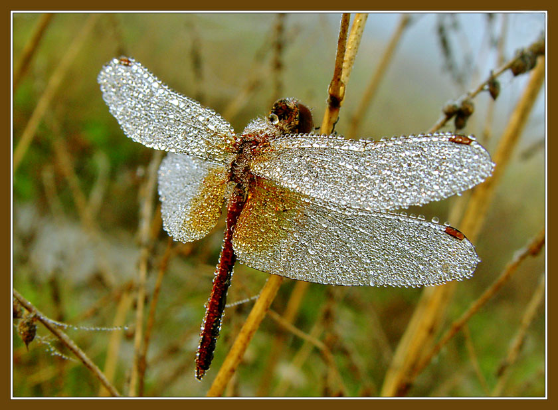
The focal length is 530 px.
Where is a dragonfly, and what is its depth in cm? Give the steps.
Pixel: (297, 193)
Opposite edges: (111, 113), (472, 246)
Size in the image = sqrt((472 - 111)^2 + (246 - 113)^2) = 385 px
Actual size ≈ 4.4 cm
Depth = focal length * actual size / size in the image = 530 * 4.4 / 385 = 6.1 cm
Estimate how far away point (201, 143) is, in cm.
6.3
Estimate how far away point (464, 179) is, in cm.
5.3
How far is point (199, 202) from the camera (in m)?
0.067
